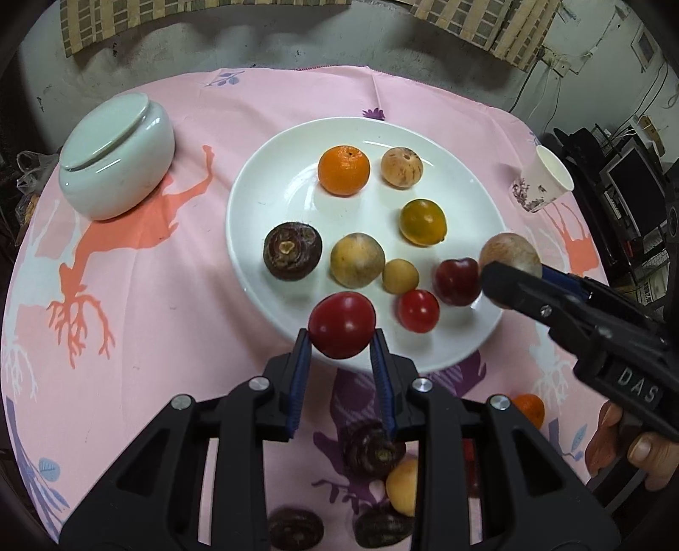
distance from point <129, 199> to the brown fruit at pixel <509, 254> - 0.295 m
distance from the white plate at pixel <272, 182> to the pink cloth at pixel <127, 297> - 0.161 m
distance from point <476, 409> to the red cherry tomato at pixel <342, 325> - 0.064 m
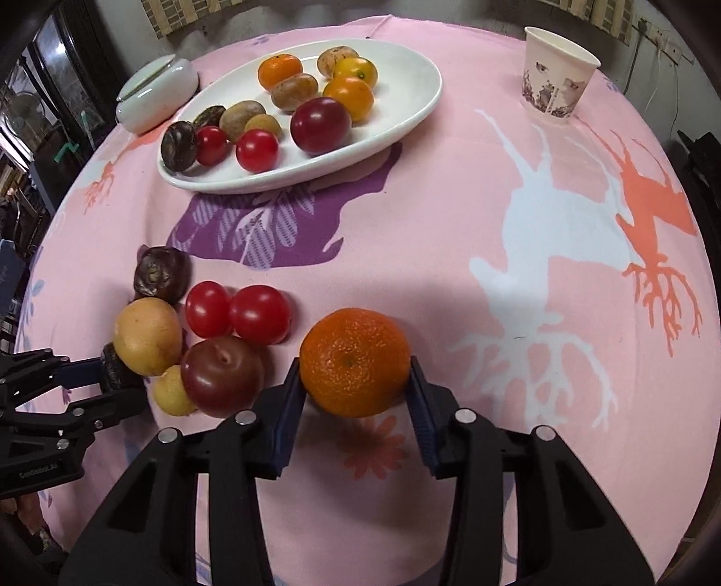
distance from the orange mandarin at pixel <355, 361> to point <502, 385> - 0.075 m
distance from point <371, 520> to point <545, 251> - 0.172 m
distance from point <563, 231> to point <547, 179> - 0.045 m
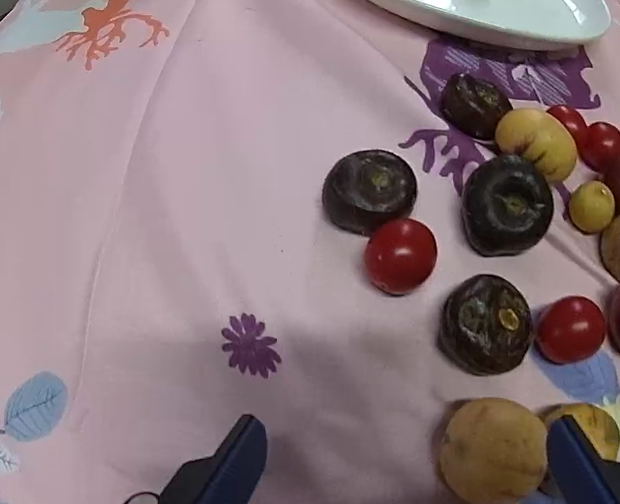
distance from the white oval plate at pixel <544, 12> to point <229, 242> - 0.331 m
distance from point <92, 111> to point <254, 31> - 0.117 m
distance from point <593, 81> to point <142, 370> - 0.356 m
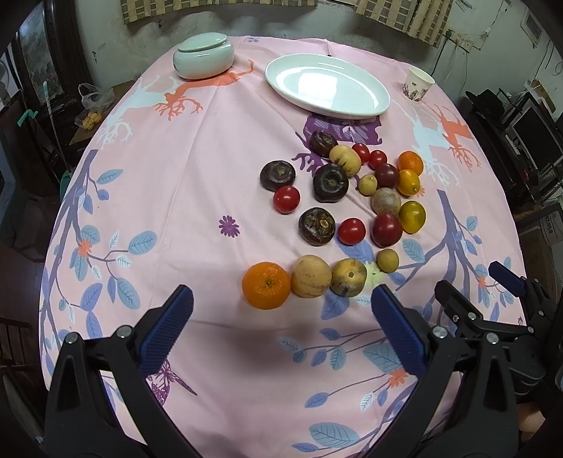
distance from the mandarin at pixel <266, 286> to the tan striped melon-like fruit at pixel <311, 276> - 0.042 m
distance from point <211, 103> to the pale green lidded jar at pixel <204, 55> - 0.126 m
distance from point <384, 357> to the small longan at pixel <387, 260> - 0.113 m
